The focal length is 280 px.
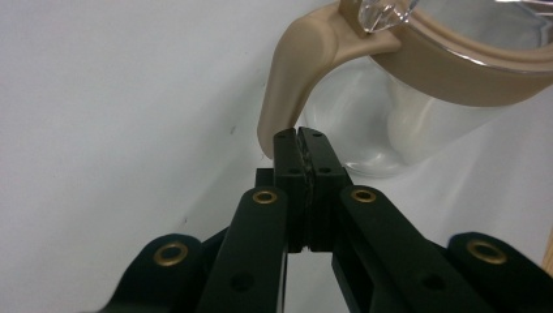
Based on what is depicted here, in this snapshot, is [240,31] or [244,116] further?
[240,31]

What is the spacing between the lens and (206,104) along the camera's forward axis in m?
0.16

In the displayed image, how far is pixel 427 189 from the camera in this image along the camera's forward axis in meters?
0.16

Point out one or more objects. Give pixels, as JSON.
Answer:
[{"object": "curved tan handle", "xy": [287, 72]}]

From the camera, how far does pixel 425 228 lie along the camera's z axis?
15.0 centimetres

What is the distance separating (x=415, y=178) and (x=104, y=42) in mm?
202

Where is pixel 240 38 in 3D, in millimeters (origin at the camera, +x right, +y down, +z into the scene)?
(-24, -77, 185)

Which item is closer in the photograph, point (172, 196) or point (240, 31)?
point (172, 196)

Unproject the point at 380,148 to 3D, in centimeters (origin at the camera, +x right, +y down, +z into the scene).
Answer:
(6.1, -0.5, 16.6)

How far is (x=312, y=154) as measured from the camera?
0.308 ft

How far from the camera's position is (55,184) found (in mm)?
137

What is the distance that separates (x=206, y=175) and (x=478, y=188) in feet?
0.51

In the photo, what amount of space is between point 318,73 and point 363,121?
8.9cm

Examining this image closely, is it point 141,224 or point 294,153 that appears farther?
point 141,224

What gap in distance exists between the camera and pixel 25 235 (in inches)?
5.03

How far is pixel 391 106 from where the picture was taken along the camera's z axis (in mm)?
176

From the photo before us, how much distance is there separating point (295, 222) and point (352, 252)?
19 millimetres

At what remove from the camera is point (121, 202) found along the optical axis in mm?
138
